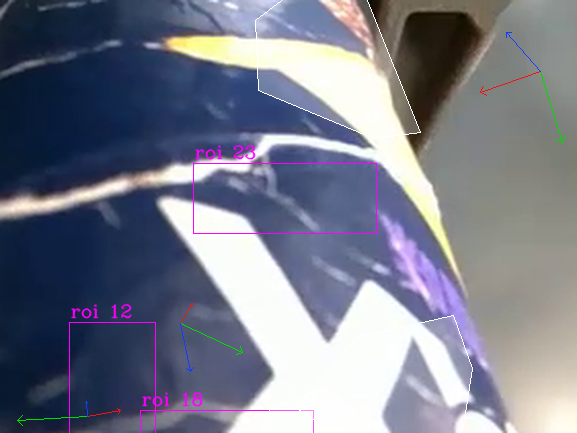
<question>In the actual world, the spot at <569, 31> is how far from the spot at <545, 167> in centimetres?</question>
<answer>Around 5.2 centimeters.</answer>
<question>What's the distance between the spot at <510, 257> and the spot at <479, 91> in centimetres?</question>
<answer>Around 7.6 centimeters.</answer>
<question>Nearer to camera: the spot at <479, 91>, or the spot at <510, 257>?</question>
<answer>The spot at <479, 91>.</answer>
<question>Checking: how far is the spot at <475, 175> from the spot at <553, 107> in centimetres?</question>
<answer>Around 3.5 centimeters.</answer>
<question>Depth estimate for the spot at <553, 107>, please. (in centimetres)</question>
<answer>Around 23.6 centimeters.</answer>
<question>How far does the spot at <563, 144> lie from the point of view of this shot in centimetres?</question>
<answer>Around 24.5 centimeters.</answer>
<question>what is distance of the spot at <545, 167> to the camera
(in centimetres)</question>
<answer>Around 25.0 centimeters.</answer>
